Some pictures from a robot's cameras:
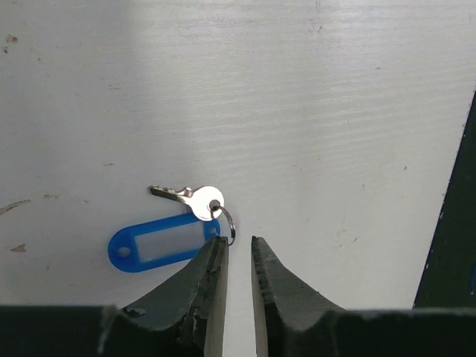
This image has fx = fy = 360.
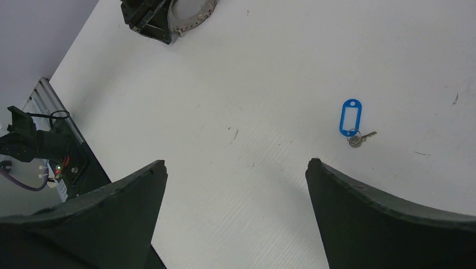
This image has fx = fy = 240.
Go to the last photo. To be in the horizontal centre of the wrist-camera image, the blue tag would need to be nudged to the left.
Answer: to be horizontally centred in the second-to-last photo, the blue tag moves right.
